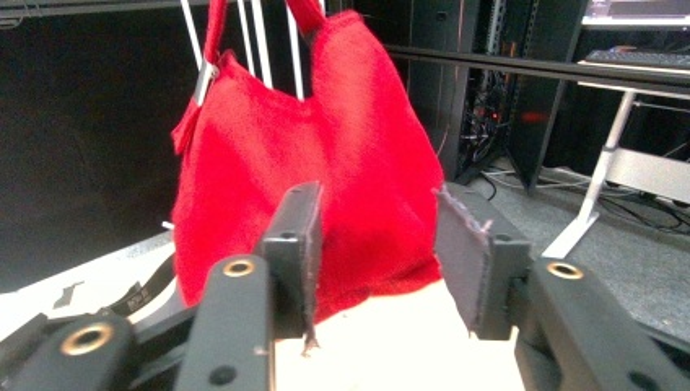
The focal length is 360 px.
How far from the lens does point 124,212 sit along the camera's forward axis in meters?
1.21

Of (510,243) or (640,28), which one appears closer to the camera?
(510,243)

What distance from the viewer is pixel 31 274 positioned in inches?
43.50

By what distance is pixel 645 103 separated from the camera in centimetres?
129.4

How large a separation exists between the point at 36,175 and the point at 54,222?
164 millimetres

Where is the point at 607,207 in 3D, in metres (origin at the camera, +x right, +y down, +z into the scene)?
(1.311, 0.063, 1.747)

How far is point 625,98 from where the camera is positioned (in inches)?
51.09

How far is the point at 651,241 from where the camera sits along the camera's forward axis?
151.7cm

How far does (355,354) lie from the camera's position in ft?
1.43

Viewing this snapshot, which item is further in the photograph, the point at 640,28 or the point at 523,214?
the point at 523,214

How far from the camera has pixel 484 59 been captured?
1086 millimetres

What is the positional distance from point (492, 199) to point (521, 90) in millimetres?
609

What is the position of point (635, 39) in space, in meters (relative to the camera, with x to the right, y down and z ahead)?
(1.076, -0.573, 1.299)

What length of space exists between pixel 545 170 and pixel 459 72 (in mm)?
926

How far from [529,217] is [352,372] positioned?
1568 mm

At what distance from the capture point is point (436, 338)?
451 millimetres

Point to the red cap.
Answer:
[310,147]

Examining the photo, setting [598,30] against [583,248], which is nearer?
[598,30]
